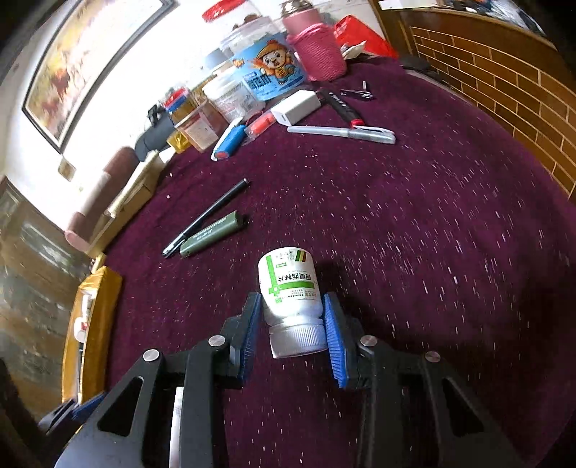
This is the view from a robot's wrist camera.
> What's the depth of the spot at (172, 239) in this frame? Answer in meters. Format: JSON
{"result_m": 0.273}
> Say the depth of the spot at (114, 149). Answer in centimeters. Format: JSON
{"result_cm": 145.5}
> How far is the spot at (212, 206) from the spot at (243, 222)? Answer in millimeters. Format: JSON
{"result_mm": 59}
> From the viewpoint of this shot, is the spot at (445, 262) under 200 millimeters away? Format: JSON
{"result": true}
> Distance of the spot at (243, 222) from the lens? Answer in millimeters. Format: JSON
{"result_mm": 212}
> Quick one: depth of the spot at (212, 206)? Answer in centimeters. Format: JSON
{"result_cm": 24.3}
